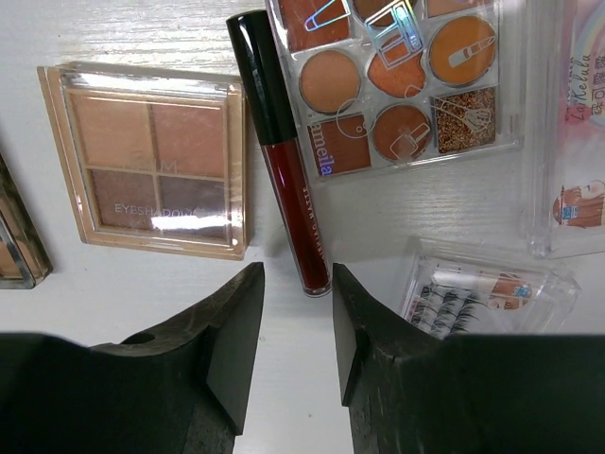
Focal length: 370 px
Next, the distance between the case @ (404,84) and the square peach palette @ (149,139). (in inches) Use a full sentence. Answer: The segment joining the case @ (404,84) and the square peach palette @ (149,139) has a length of 3.6 inches.
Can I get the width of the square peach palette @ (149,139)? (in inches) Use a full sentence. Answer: Edge to edge, the square peach palette @ (149,139) spans 2.8 inches.
